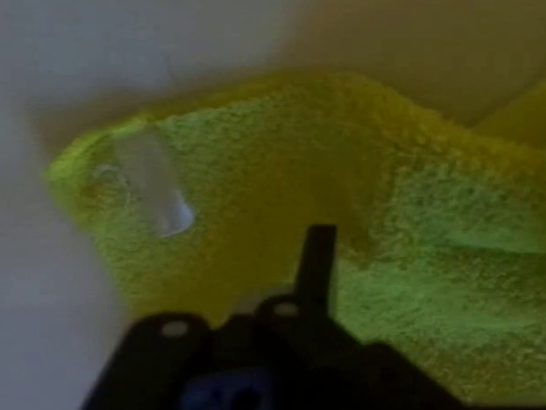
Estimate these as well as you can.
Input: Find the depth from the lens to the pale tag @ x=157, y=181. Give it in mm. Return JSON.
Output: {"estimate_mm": 239}
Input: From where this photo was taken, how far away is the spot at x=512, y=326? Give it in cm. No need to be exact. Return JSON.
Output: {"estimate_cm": 19}
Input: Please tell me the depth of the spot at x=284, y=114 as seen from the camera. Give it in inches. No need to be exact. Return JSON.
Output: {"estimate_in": 8}
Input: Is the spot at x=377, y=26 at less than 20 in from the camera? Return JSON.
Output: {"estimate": true}
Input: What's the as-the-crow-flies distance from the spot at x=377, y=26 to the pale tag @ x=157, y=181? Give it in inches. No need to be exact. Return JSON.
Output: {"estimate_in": 4}
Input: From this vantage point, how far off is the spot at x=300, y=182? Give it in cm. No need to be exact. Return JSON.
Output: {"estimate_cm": 21}
